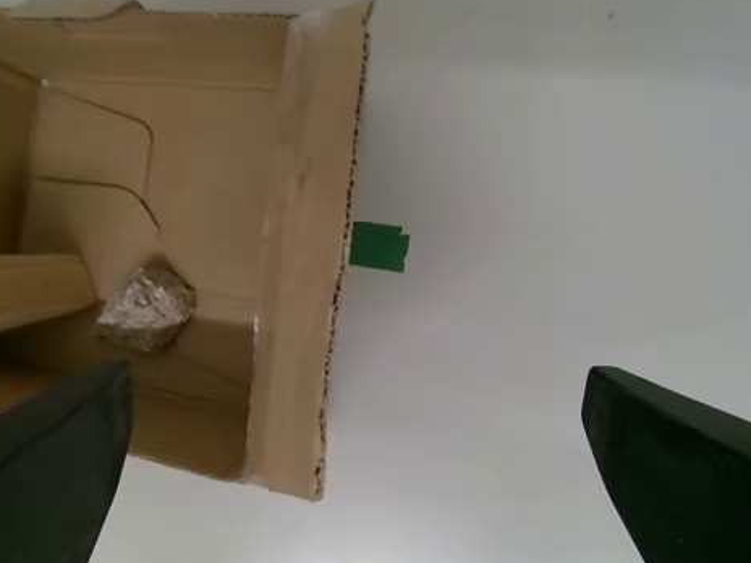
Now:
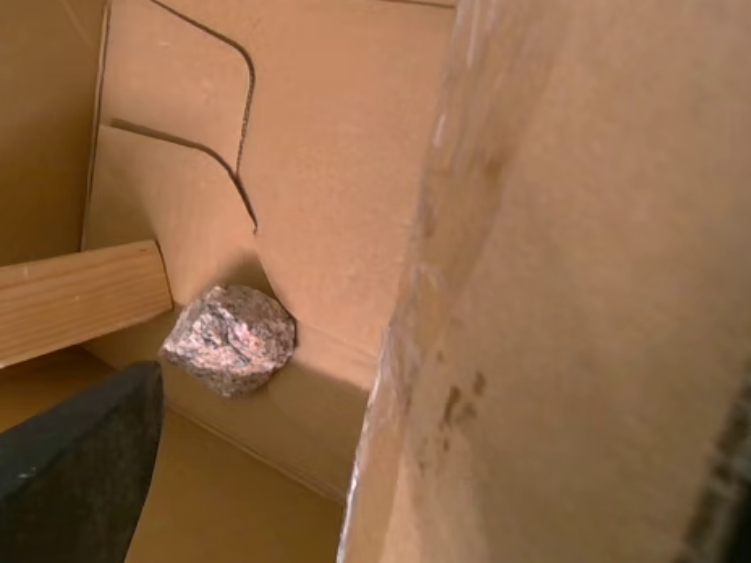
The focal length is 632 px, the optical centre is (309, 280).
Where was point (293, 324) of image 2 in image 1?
[192, 291]
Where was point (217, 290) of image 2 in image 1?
[140, 270]
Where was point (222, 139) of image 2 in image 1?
[131, 179]
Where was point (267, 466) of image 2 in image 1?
[180, 398]
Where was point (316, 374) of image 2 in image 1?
[210, 323]
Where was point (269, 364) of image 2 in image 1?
[178, 318]
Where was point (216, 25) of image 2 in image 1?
[123, 108]
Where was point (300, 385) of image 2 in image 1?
[199, 334]
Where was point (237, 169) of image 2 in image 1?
[143, 196]
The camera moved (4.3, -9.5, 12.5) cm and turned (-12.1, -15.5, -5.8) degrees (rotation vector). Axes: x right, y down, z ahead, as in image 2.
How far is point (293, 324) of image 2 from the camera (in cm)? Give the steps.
In image 1: (192, 291)
Lens distortion: small
With the camera's turn undone = (192, 291) rotated by (12.1, 15.5, 5.8) degrees = (371, 153)
Disparity in y = 153 - 324 = -171 px
Pixels from centre = 153 - 280 = -127 px
Depth = (focal length * move down - pixels from centre * move ahead) / disparity = (632 * (-9.5) - (-127) * 12.5) / (-171) = (-6004 - (-1587.5)) / (-171) = -4416.5 / (-171) = 25.8 cm
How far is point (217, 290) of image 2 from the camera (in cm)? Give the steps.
In image 1: (140, 270)
Lens distortion: small
With the camera's turn undone = (140, 270) rotated by (12.1, 15.5, 5.8) degrees = (322, 128)
Disparity in y = 128 - 290 = -162 px
Pixels from centre = 128 - 280 = -152 px
Depth = (focal length * move down - pixels from centre * move ahead) / disparity = (632 * (-9.5) - (-152) * 12.5) / (-162) = (-6004 - (-1900)) / (-162) = -4104 / (-162) = 25.3 cm
